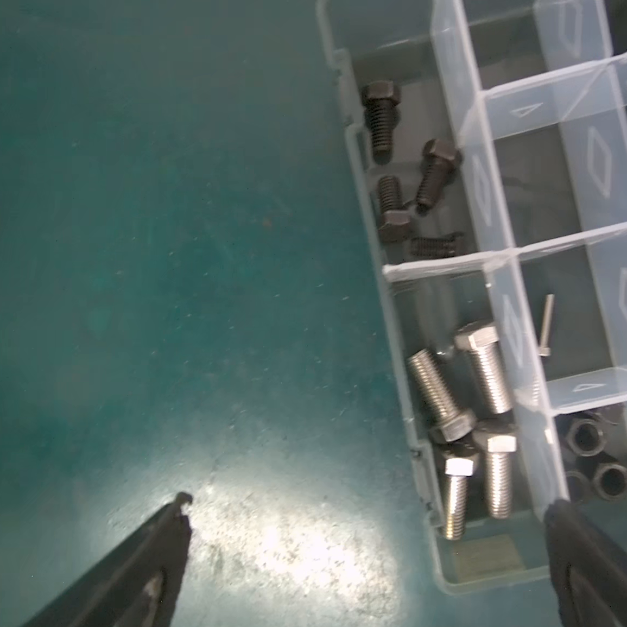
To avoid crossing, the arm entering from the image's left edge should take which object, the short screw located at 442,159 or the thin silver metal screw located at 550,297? the short screw
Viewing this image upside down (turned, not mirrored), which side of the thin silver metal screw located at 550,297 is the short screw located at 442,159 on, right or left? right
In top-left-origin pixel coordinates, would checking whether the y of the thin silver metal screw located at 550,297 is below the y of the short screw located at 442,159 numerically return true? no
